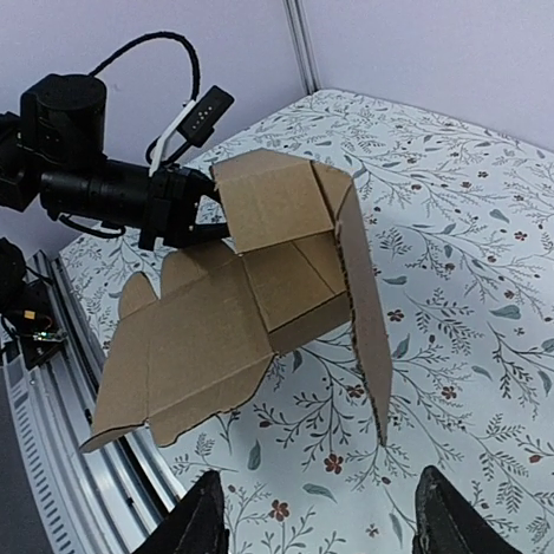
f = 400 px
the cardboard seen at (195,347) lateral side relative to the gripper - left
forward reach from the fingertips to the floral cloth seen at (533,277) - 315 mm
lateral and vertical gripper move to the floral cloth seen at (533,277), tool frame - right 252 mm and down 82 mm
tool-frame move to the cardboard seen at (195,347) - left 80 mm, down 63 mm and forward 156 mm
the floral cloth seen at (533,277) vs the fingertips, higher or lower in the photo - higher
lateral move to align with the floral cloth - right 252 mm
